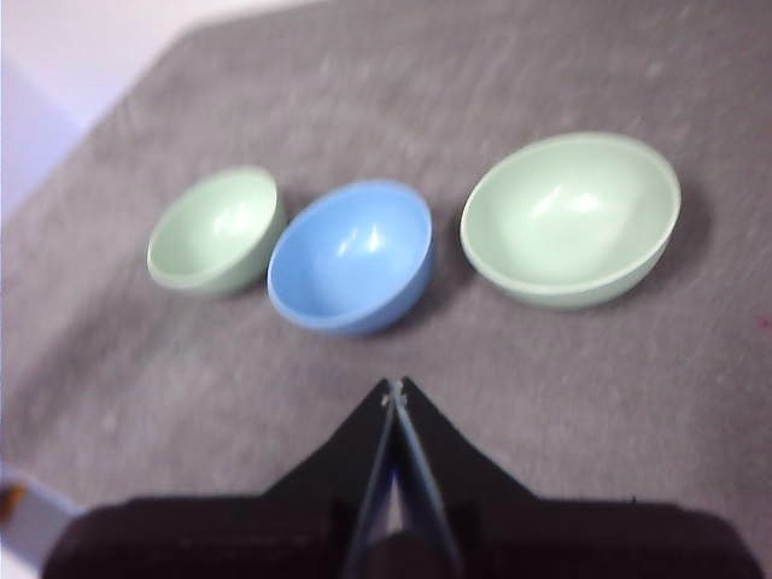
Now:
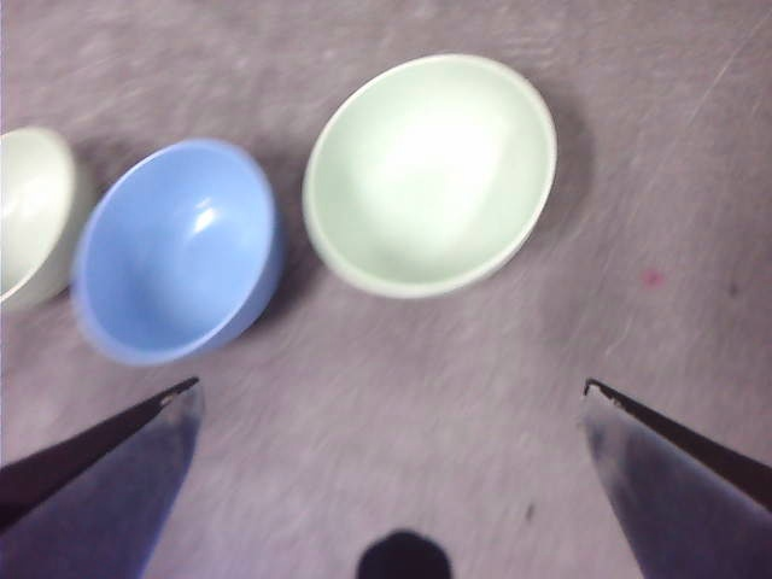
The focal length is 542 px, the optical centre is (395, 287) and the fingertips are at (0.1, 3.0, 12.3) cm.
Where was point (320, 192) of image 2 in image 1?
[471, 223]
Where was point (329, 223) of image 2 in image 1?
[478, 244]
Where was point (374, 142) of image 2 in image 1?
[519, 197]
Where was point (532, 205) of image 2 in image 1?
[657, 238]
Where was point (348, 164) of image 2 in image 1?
[496, 209]
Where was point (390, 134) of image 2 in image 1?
[533, 192]
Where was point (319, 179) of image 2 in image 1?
[474, 212]
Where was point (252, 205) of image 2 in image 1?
[413, 229]
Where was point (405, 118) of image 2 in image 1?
[547, 181]
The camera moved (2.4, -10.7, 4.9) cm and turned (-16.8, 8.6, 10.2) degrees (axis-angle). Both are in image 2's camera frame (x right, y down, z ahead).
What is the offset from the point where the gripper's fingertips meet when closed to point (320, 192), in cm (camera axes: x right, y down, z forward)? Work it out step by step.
In image 1: (471, 223)
Lens distortion: small
Corrected for the turn = (471, 223) rotated by (16.8, -8.6, -10.2) degrees = (364, 46)
Shift in y = 46 - 192 = -146 px
Pixels from centre = 46 - 287 = -241 px
Depth = (focal length * move down - pixels from centre * move ahead) / shift = (542 * (-10.7) - (-241) * 4.9) / (-146) = (-5799.4 - (-1180.9)) / (-146) = -4618.5 / (-146) = 31.6 cm
Right of the camera = (x - centre x) * depth / focal length = (320 - 395) * 31.6 / 542 = -4.4 cm
Down from the camera = (y - centre y) * depth / focal length = (192 - 287) * 31.6 / 542 = -5.5 cm
From the fingertips = (right, down, depth) - fingertips = (-4.4, -5.5, 31.6) - (0.1, 3.0, 12.3) = (-4.5, -8.5, 19.3) cm
Is that point where the fingertips would close? no
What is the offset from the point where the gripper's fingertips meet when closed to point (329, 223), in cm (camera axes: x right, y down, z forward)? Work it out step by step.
In image 1: (478, 244)
Lens distortion: small
Corrected for the turn = (478, 244) rotated by (16.8, -8.6, -10.2) degrees = (375, 69)
Shift in y = 69 - 223 = -154 px
Pixels from centre = 69 - 287 = -218 px
Depth = (focal length * move down - pixels from centre * move ahead) / shift = (542 * (-10.7) - (-218) * 4.9) / (-154) = (-5799.4 - (-1068.2)) / (-154) = -4731.2 / (-154) = 30.7 cm
Right of the camera = (x - centre x) * depth / focal length = (329 - 395) * 30.7 / 542 = -3.7 cm
Down from the camera = (y - centre y) * depth / focal length = (223 - 287) * 30.7 / 542 = -3.6 cm
From the fingertips = (right, down, depth) - fingertips = (-3.7, -3.6, 30.7) - (0.1, 3.0, 12.3) = (-3.8, -6.6, 18.4) cm
Is that point where the fingertips would close? no
